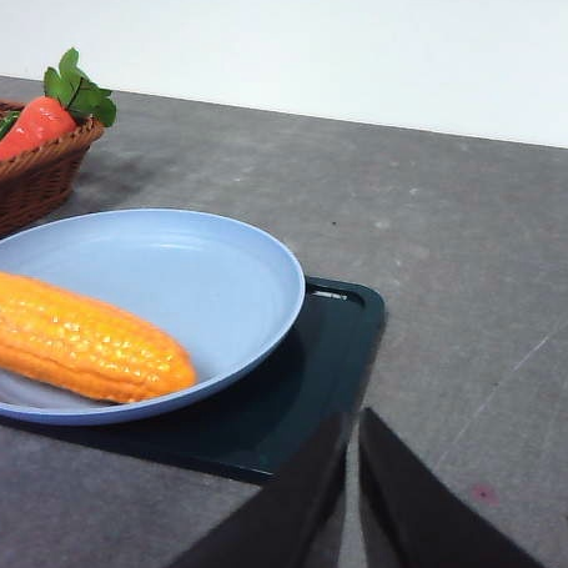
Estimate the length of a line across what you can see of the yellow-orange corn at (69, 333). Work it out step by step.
True span ≈ 4.5 cm
Edge pixels: (52, 386), (82, 296)
Span in pixels = √((82 − 52)² + (386 − 296)²) = 95 px
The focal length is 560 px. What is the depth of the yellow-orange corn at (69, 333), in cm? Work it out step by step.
Distance from the camera = focal length × true span / span in pixels = 560 × 4.5 / 95 = 26.5 cm
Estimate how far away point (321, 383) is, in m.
0.299
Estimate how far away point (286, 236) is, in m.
0.443
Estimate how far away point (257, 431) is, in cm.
26.8
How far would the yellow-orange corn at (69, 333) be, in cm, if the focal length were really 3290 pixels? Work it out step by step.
Distance from the camera = focal length × true span / span in pixels = 3290 × 4.5 / 95 = 155.8 cm
